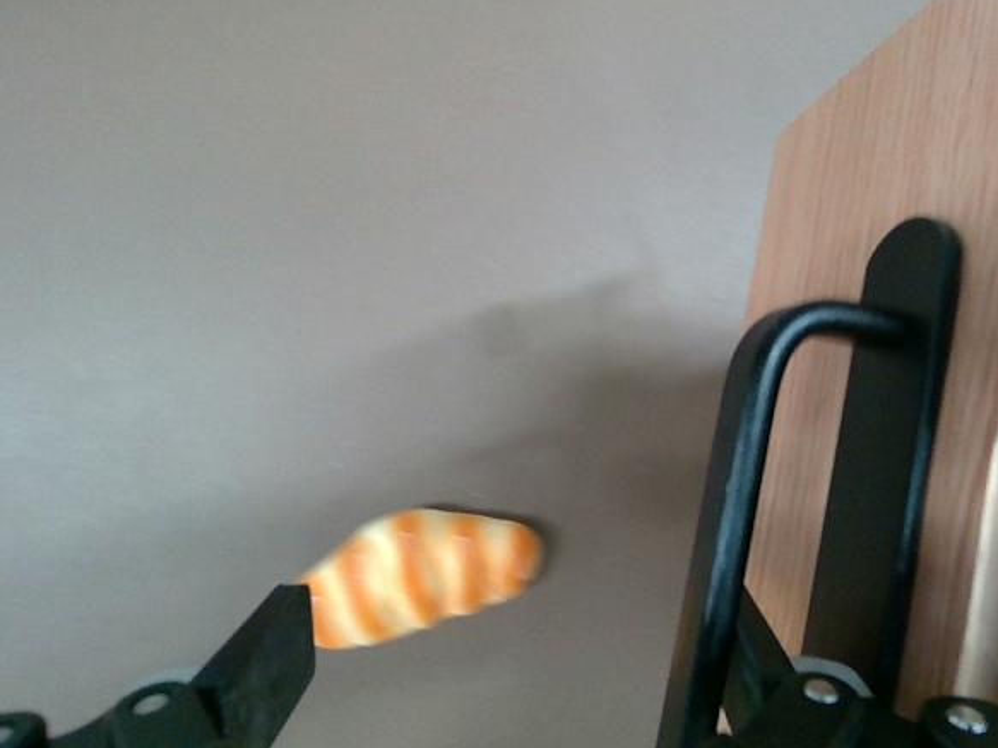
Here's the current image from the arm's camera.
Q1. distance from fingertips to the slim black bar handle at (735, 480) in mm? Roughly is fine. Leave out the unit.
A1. 69

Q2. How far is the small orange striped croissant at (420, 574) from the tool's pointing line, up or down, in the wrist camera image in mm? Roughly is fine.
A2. down: 89

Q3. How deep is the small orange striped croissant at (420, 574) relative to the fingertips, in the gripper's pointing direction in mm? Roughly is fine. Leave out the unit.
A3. 159

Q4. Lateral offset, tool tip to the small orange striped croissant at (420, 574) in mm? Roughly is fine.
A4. left: 54

